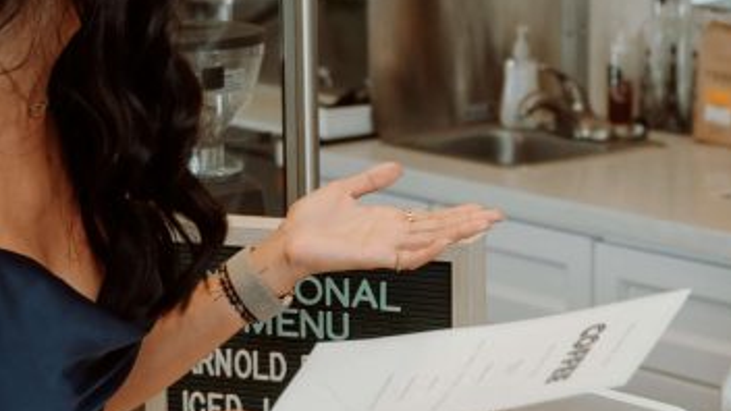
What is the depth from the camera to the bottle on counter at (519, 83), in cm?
399.4
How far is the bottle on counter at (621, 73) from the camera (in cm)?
398.8
